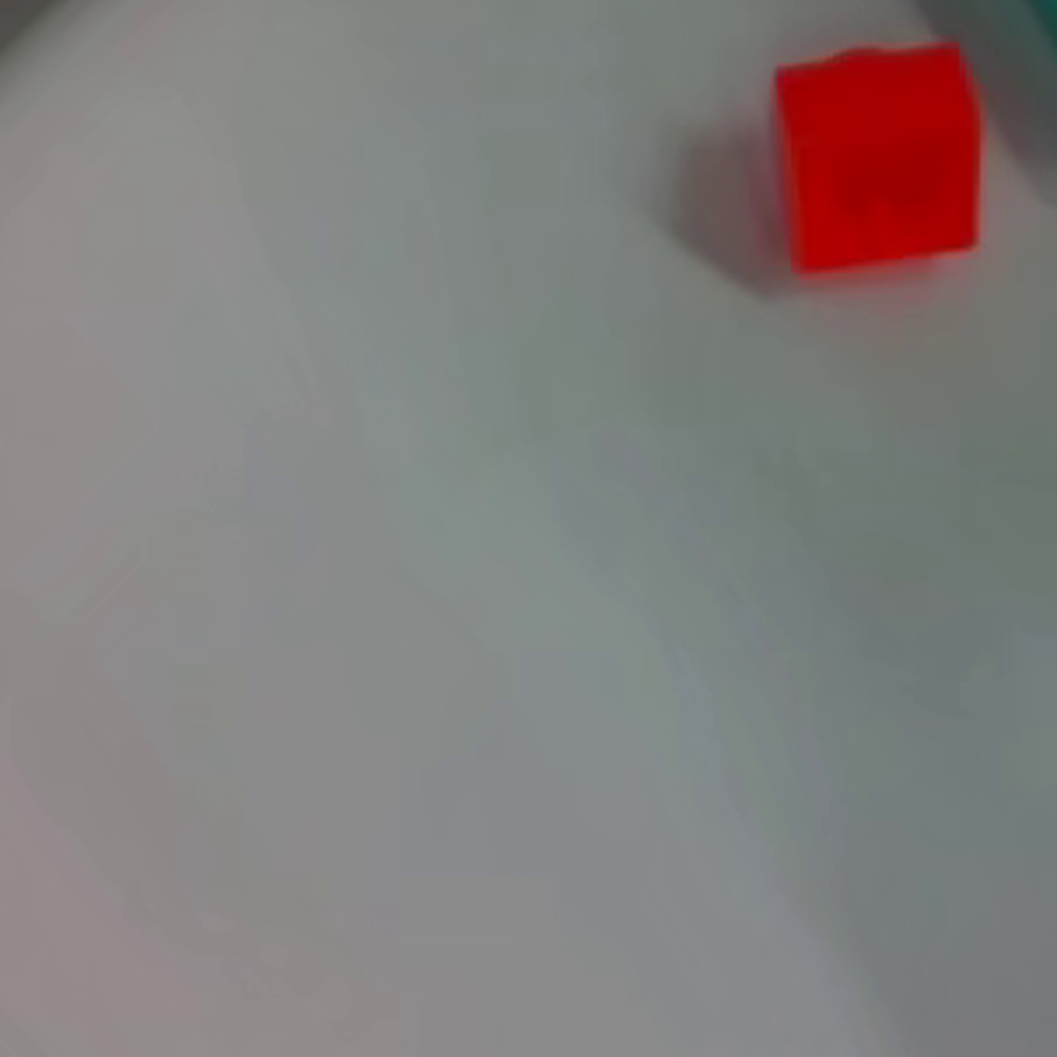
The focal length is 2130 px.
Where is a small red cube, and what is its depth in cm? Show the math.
Pixel: (873, 124)
Opposite edges: (869, 50), (894, 262)
Span in the image = √((894 - 869)² + (262 - 50)²) = 213 px
Actual span ≈ 1.8 cm
Distance = focal length · actual span / span in the image = 2130 · 1.8 / 213 = 18.0 cm
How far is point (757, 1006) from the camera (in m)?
0.180
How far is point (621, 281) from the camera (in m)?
0.183
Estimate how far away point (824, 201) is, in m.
0.174
